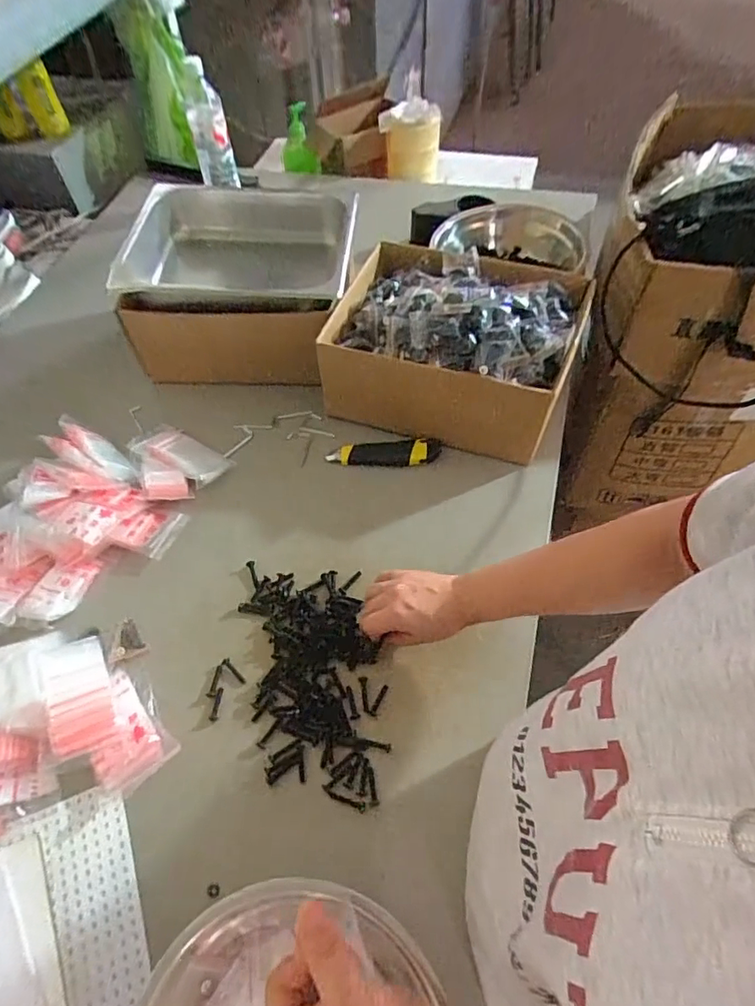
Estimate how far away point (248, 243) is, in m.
0.814
